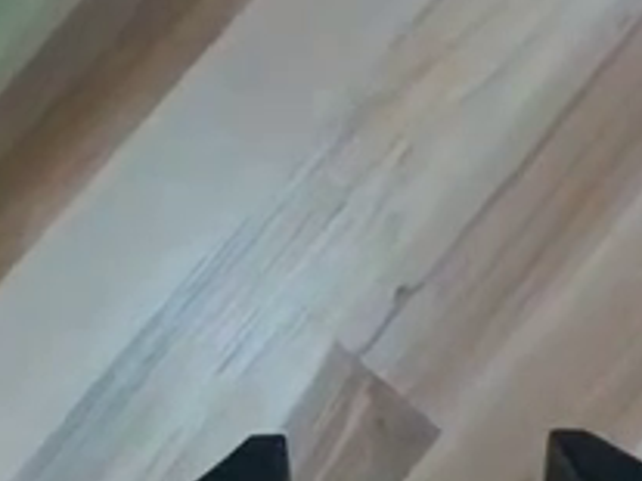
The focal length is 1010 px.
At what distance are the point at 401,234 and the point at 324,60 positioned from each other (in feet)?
0.198

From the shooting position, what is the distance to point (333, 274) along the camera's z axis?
11.84 inches

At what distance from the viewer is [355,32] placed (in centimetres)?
31.7

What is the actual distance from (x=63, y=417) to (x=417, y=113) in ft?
0.462

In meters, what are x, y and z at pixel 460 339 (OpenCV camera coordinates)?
(0.041, 0.029, 0.293)

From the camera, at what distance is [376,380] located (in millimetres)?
292

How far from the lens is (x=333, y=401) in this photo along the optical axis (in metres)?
0.292

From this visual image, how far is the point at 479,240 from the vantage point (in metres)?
0.299

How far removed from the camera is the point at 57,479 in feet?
0.964

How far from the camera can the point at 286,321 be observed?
0.980 feet

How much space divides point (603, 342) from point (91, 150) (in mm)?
166

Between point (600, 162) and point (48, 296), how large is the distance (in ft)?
0.563

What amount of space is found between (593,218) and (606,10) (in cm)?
6.6

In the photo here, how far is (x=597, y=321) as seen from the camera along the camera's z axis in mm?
290

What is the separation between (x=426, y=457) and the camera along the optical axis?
286mm

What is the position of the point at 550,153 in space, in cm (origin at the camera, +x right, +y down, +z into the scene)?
(6.9, -2.6, 30.3)

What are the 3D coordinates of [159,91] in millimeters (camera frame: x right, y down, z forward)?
(-51, -46, 319)

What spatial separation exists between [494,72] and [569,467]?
229mm
